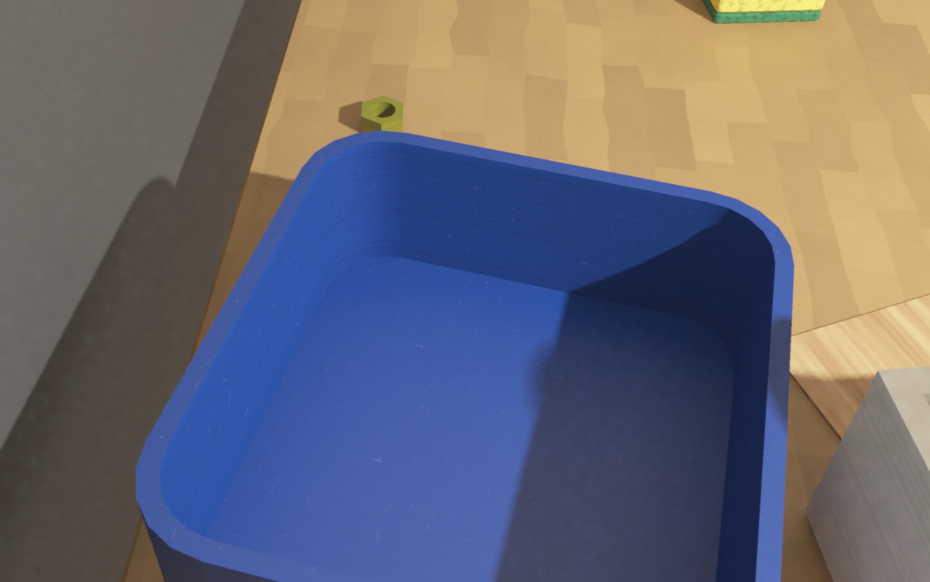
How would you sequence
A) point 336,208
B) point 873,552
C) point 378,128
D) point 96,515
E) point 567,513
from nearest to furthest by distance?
1. point 873,552
2. point 567,513
3. point 336,208
4. point 96,515
5. point 378,128

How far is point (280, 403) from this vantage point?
0.373m

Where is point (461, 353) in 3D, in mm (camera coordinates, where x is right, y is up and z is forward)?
(-2, -24, 393)

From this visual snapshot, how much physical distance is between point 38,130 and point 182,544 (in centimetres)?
16.1

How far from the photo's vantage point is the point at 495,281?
42.0cm

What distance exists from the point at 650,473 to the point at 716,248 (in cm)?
8.6

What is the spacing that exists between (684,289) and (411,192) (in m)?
0.112

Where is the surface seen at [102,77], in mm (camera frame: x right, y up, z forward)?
(-141, 83, 404)

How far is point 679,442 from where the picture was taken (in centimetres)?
36.8

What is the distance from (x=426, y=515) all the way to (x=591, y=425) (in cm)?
7.0

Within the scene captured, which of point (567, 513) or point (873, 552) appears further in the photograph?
point (567, 513)

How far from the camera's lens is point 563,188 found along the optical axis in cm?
37.9

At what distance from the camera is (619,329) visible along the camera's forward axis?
40.4cm

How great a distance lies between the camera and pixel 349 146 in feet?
1.248

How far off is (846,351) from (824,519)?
3.47 inches

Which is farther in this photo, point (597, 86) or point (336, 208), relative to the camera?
point (597, 86)

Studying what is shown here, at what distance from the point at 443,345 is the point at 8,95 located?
0.566 ft

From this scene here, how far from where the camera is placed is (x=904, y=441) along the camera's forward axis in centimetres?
28.7

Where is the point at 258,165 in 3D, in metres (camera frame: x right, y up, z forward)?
(-0.093, 0.057, 0.468)

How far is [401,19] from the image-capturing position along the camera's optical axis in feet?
1.825

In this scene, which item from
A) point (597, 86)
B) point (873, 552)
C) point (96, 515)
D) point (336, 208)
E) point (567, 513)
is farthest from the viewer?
point (597, 86)

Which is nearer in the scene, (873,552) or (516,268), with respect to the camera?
(873,552)

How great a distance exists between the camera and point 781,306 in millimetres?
334
